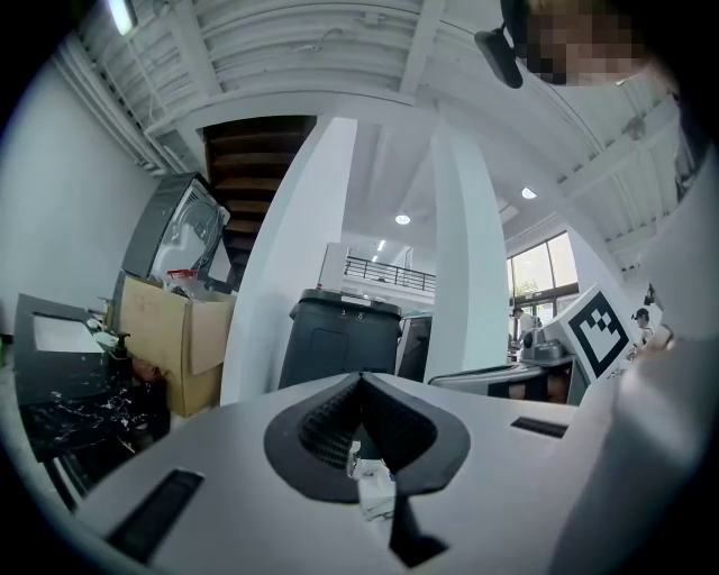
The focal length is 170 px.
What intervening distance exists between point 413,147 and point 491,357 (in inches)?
191.06

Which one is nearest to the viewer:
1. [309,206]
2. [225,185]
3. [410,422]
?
[410,422]

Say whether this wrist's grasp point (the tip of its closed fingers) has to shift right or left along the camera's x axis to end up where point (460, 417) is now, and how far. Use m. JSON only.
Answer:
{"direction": "right", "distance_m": 0.031}

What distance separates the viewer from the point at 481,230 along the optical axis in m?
0.56

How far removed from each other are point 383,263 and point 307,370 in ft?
20.54

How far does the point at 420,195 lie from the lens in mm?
4859

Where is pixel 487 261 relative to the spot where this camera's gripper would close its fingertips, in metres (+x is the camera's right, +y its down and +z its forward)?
(0.471, -0.158, 0.429)

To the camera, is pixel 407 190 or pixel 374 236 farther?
pixel 374 236

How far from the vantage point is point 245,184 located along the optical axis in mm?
1515

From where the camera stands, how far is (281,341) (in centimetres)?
103.5

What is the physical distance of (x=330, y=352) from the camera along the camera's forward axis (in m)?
0.72

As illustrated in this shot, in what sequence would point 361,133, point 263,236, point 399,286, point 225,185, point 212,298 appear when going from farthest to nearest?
point 399,286, point 361,133, point 225,185, point 212,298, point 263,236

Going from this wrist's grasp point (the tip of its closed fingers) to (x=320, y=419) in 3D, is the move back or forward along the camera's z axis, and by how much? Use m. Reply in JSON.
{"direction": "back", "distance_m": 0.044}

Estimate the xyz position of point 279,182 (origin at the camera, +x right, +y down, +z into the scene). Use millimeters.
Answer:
(-854, -1156, 1562)

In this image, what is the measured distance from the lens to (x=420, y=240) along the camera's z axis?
6.00 meters

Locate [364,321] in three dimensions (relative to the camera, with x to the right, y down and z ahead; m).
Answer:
(0.029, 0.151, 0.771)

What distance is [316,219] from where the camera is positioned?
134.9cm

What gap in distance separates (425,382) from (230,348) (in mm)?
843

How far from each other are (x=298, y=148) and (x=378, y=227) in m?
4.87

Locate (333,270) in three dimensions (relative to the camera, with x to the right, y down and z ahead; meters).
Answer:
(-0.319, -0.242, 2.136)

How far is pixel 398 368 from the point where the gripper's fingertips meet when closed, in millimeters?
1190

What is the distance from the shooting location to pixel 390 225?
5.93 m

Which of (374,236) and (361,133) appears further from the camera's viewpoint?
(374,236)

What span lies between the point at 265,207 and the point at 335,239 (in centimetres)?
133.4

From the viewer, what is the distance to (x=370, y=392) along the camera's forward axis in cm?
9.3

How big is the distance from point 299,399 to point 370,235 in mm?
6272

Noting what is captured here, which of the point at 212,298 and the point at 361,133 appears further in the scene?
the point at 361,133
